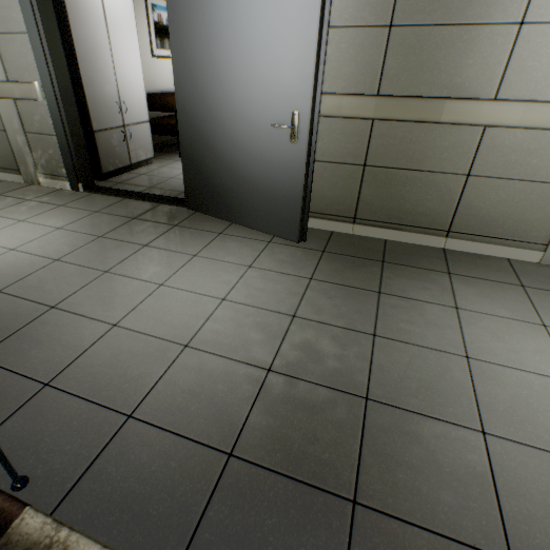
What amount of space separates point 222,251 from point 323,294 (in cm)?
101

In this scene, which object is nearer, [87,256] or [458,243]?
[87,256]

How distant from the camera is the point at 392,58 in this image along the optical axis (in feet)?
8.70

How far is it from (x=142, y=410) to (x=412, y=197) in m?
2.73

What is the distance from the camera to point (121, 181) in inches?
181

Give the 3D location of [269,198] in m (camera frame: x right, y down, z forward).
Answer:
(-0.06, -0.68, 3.03)

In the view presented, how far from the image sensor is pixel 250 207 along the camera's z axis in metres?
3.19

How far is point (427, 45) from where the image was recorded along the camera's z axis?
256cm

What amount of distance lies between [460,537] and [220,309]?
1589 millimetres

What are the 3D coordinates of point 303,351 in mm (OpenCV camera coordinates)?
(159, 436, 1910)

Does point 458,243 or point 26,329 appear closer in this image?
point 26,329

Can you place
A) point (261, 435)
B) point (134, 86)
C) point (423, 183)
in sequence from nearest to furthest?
1. point (261, 435)
2. point (423, 183)
3. point (134, 86)

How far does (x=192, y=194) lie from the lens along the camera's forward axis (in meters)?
3.56

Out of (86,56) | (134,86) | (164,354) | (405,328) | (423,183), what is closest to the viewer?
(164,354)

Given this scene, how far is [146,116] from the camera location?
5168 millimetres

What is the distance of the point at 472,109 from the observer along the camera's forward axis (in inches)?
103

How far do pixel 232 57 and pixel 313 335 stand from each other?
224cm

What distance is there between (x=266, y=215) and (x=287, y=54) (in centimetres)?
123

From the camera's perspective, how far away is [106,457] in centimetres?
131

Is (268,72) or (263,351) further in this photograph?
(268,72)

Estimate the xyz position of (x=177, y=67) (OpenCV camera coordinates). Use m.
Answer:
(-0.88, -1.84, 3.02)

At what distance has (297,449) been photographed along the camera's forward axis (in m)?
1.40

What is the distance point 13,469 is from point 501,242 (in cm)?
358
